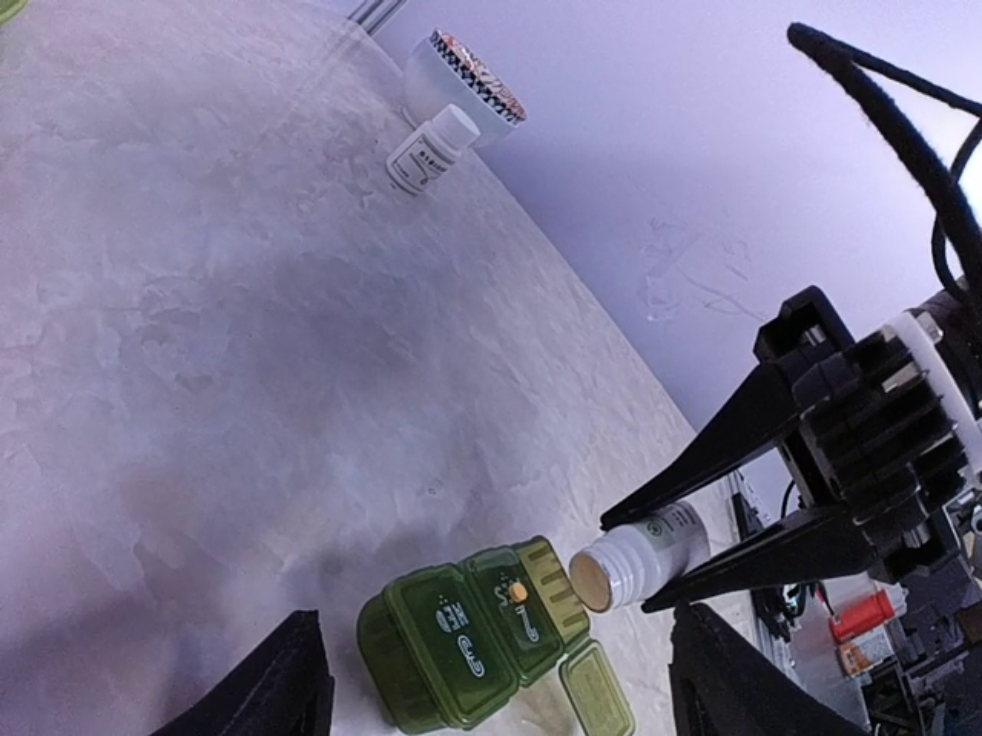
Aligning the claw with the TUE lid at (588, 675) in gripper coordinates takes 0.03 metres right and 0.08 metres down.
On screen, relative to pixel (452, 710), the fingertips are higher.
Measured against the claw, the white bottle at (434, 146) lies left.
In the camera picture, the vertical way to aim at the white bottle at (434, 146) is up.
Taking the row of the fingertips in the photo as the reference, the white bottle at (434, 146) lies above it.
